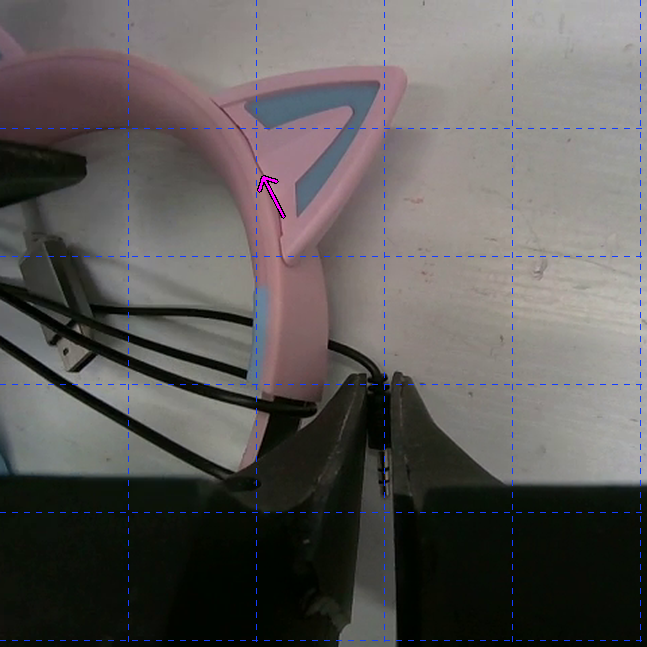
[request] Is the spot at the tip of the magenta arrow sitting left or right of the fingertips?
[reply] left
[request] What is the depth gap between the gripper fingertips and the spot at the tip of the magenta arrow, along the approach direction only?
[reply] 2.8 centimetres
